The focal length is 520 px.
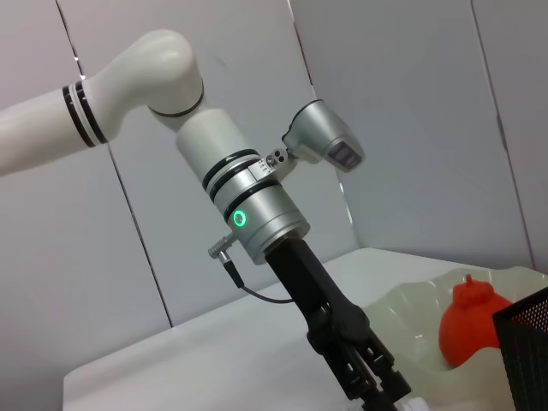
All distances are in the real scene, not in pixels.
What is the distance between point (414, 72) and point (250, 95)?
12.84 inches

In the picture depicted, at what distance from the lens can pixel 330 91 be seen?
96.9 centimetres

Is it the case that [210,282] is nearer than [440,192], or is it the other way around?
[440,192]

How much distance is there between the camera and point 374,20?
0.799 metres

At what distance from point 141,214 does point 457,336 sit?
0.589 meters

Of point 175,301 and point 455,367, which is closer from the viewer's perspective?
point 455,367

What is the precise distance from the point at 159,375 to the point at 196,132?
41.5 cm

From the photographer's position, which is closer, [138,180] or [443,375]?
[443,375]

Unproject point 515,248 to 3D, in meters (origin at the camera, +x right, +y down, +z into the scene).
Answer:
(0.322, 0.057, 0.713)

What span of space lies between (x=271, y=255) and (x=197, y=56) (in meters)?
0.604

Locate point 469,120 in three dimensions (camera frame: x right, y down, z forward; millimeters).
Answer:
(256, -117, 703)

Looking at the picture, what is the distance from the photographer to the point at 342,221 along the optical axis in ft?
3.485

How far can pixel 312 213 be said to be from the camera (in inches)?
40.80

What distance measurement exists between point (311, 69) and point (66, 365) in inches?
26.89

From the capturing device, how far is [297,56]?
100.1 centimetres

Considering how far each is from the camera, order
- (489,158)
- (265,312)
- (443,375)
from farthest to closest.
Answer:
1. (265,312)
2. (489,158)
3. (443,375)

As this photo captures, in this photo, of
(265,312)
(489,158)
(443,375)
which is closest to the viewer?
(443,375)

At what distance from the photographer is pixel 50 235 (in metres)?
0.846

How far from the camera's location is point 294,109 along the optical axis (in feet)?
3.298

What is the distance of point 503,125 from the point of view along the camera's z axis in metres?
0.660

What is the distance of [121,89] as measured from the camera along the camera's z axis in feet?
1.453

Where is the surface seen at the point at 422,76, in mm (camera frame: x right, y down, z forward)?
(205, -188, 751)

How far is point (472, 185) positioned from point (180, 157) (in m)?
0.489
